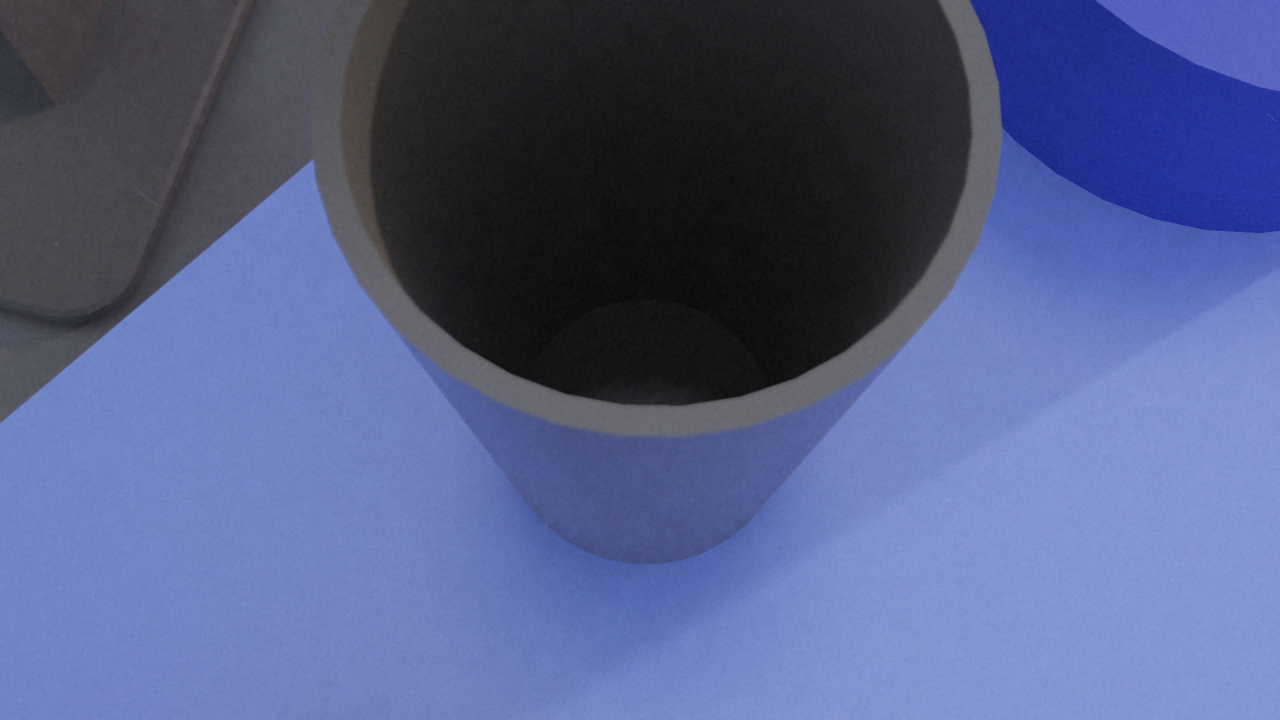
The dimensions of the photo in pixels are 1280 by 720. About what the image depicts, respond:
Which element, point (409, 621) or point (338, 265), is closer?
point (409, 621)

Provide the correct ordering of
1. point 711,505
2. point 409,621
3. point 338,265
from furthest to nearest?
point 338,265 > point 409,621 > point 711,505

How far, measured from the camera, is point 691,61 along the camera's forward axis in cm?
19.8

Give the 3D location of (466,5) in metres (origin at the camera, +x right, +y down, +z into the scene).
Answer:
(-0.020, -0.041, 0.174)

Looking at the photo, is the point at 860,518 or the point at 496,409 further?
the point at 860,518

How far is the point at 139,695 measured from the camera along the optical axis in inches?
9.61

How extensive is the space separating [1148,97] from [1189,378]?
5.2cm

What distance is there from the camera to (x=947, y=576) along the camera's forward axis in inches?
9.89

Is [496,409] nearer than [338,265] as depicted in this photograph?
Yes

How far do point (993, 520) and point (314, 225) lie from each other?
0.424 ft

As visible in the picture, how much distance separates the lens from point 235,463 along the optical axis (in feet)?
0.842

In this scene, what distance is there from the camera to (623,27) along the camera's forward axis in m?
0.192

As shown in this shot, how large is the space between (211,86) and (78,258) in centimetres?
8.6

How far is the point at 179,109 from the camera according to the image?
0.595 m

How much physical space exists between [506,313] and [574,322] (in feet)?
0.092

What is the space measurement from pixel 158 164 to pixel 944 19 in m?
0.484

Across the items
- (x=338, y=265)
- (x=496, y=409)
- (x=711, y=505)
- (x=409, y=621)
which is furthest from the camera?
(x=338, y=265)

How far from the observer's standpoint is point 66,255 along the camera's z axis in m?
0.575

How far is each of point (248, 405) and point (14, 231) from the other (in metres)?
0.366

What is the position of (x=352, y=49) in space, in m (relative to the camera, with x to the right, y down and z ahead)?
(-0.029, -0.032, 0.155)

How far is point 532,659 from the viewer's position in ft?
0.808

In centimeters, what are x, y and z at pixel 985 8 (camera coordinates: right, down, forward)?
(6.0, -6.1, 26.2)

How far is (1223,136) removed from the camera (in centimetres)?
24.2
